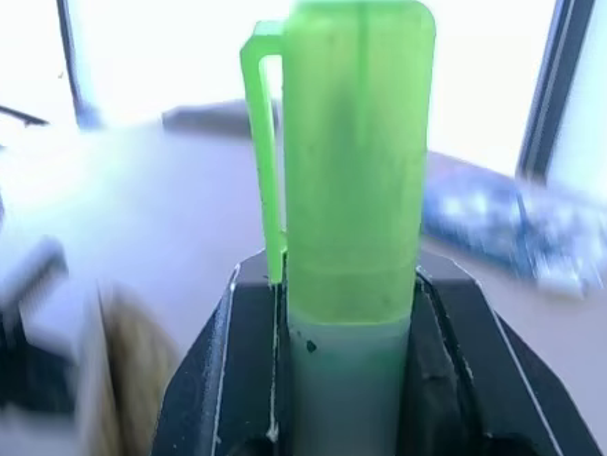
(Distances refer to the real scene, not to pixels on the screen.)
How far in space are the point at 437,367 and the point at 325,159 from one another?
0.092 feet

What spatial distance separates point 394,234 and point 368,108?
15 millimetres

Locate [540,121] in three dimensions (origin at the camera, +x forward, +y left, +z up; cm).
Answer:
(80.2, -34.9, 15.7)

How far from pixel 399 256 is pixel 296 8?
3.0 centimetres

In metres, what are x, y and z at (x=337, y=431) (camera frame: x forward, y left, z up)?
(0.073, -0.005, -0.027)

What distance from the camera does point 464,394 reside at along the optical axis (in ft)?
0.204

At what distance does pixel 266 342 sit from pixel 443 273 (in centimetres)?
3.0

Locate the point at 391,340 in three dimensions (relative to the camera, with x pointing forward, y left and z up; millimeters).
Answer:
(68, -11, -14)

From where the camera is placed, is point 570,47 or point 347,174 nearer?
point 347,174

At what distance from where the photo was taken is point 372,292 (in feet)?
0.213

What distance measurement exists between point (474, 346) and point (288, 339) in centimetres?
2.3

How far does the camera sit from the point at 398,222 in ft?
0.206

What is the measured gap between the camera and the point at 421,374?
0.213 feet

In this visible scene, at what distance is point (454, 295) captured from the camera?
2.99 inches

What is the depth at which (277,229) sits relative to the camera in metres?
0.076

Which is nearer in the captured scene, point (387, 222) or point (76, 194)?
point (387, 222)

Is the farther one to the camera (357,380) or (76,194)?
(76,194)

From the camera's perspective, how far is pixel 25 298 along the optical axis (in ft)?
0.955

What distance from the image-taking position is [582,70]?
2.481ft

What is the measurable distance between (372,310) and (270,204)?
0.021m

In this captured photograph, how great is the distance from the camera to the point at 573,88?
0.773m
